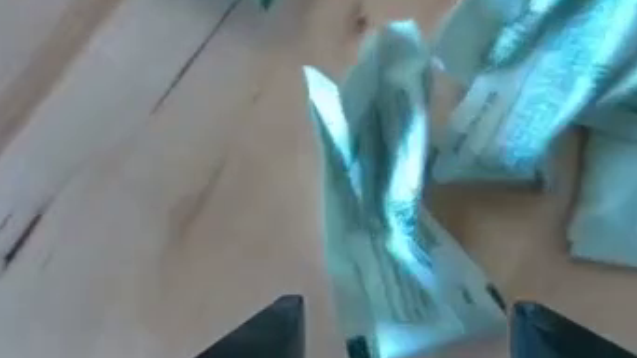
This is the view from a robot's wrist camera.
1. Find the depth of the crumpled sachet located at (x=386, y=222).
10.6 cm
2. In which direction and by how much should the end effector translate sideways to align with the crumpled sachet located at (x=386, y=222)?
0.6 cm to the left
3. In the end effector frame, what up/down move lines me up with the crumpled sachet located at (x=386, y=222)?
2.0 cm up
